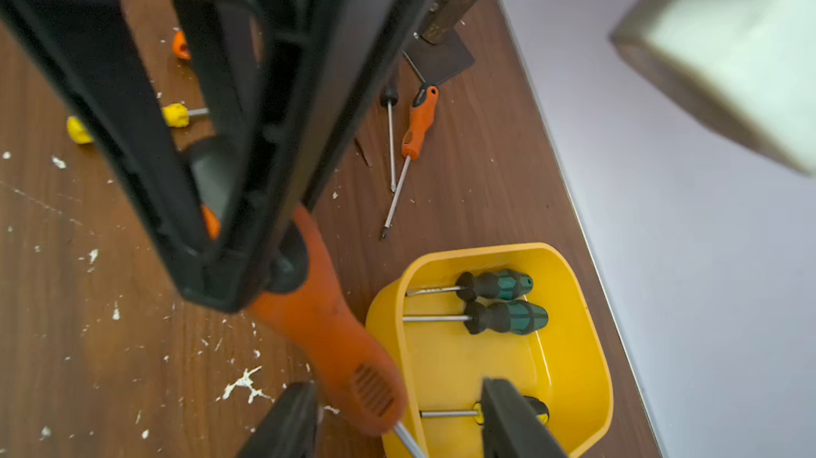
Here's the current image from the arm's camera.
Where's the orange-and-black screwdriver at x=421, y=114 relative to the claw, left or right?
right
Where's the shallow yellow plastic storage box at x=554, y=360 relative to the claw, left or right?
right
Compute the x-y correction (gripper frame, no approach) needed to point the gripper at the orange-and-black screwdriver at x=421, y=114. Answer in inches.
1.4 right and 1.7 down
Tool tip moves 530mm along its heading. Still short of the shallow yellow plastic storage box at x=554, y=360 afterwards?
no
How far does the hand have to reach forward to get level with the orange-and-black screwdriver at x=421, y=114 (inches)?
14.8
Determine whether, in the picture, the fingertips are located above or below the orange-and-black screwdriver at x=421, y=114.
below
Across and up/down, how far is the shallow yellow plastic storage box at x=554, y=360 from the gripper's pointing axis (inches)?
6.8 right and 9.8 down
